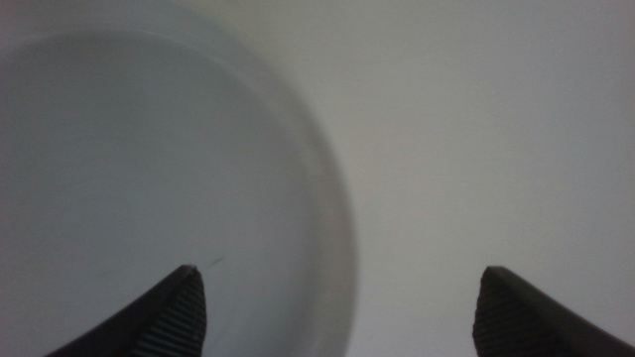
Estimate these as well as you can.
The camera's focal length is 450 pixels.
Work out how far pixel x=593, y=285 is from the camera's viewpoint.
1) 16.1cm
2) 24.3cm

1

Determine the distance from pixel x=267, y=145 to pixel x=444, y=104.
1) 3.1cm
2) 6.4cm

2

Quick check: how far is pixel x=324, y=36 from pixel x=593, y=285?
1) 25.0cm
2) 13.1cm
3) 6.8cm

2

Pixel x=235, y=224 and pixel x=155, y=172: distance?
1) 11.4cm
2) 20.6cm
3) 6.4cm
4) 3.5cm

4

Compute the depth of pixel x=324, y=36 in camera coordinates.
1) 15.8cm
2) 32.8cm

1

please estimate depth for pixel x=267, y=145
1) 7.8cm
2) 16.2cm
3) 33.6cm
4) 3.7cm

2

